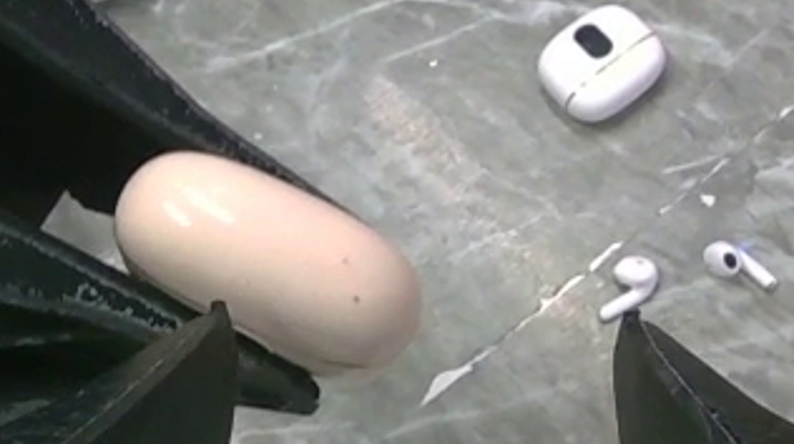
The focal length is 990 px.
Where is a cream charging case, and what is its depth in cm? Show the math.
Pixel: (601, 61)
Opposite edges: (556, 99), (646, 27)
Size in pixels = sqrt((646 - 556)^2 + (99 - 27)^2) = 115 px
Actual size: about 5.1 cm
Distance = focal length * actual size / size in pixels = 990 * 5.1 / 115 = 43.9 cm
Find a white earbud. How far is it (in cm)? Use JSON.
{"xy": [634, 274], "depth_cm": 41.5}
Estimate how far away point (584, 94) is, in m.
0.43
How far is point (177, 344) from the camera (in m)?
0.13
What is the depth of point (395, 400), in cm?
41.9
